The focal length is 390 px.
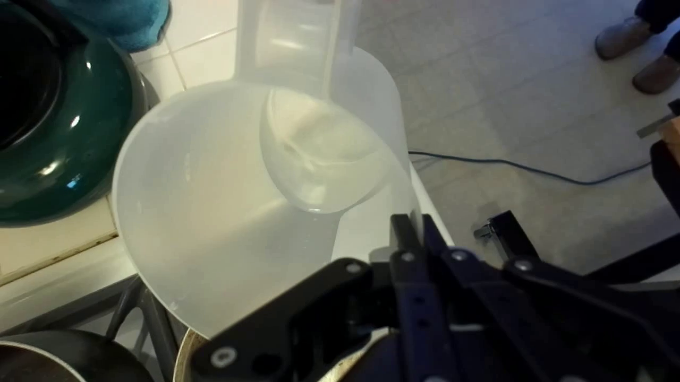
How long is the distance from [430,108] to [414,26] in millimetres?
364

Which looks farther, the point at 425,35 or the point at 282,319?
the point at 425,35

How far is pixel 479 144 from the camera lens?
1413 millimetres

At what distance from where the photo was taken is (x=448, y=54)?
1.516 meters

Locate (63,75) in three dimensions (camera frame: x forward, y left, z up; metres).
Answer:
(0.330, 0.236, 0.101)

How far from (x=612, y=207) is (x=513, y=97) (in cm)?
51.4

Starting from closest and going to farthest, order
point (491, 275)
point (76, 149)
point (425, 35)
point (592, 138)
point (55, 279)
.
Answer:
point (491, 275)
point (76, 149)
point (55, 279)
point (592, 138)
point (425, 35)

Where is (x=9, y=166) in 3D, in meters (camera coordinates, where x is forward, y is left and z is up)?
(0.313, 0.268, 0.022)

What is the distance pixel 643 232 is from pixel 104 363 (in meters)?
1.584

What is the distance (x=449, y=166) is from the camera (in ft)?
4.562

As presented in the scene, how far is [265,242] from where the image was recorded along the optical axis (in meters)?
0.232

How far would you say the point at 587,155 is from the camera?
55.08 inches

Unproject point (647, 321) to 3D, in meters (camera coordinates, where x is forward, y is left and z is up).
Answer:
(0.095, -0.074, -0.031)

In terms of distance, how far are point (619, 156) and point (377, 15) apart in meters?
1.045

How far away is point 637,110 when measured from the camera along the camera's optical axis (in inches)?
57.15

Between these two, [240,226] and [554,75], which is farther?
[554,75]

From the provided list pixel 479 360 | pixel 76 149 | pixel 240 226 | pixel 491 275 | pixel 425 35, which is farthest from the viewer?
pixel 425 35

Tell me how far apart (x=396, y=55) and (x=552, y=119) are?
62.6cm

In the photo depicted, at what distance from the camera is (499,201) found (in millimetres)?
1354

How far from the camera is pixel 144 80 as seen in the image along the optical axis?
43.3 cm

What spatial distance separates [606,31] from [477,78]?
524 mm

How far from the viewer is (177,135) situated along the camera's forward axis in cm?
17.6
